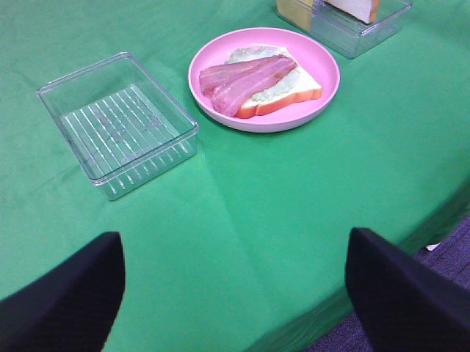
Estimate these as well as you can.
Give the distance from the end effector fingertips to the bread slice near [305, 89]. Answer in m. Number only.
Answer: 0.408
